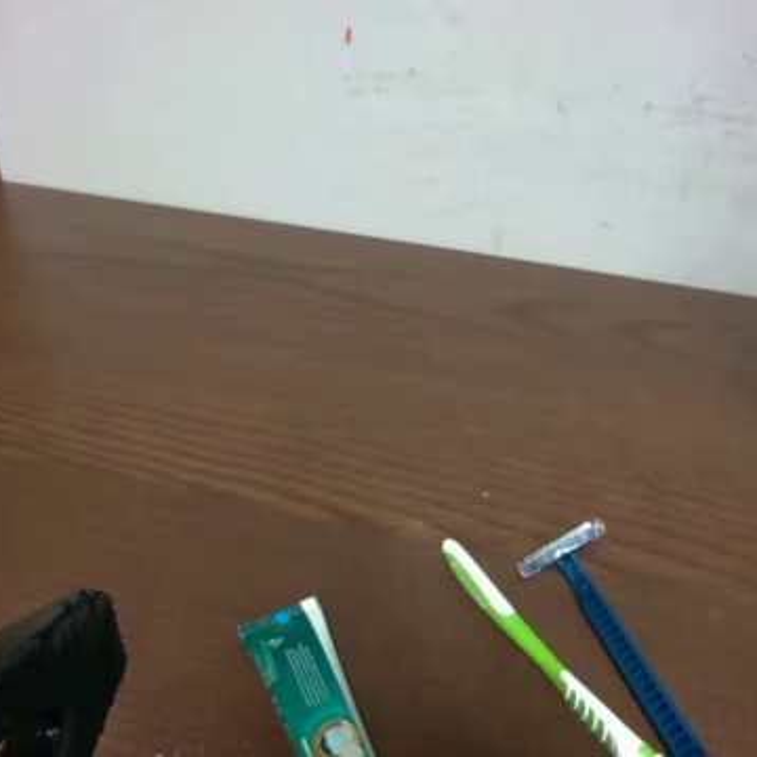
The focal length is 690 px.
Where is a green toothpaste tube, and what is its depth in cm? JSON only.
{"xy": [289, 644], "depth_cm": 26.2}
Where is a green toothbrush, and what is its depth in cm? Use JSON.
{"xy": [602, 722], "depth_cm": 24.6}
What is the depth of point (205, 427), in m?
0.384
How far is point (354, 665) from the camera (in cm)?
26.9
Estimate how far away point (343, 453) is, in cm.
37.6
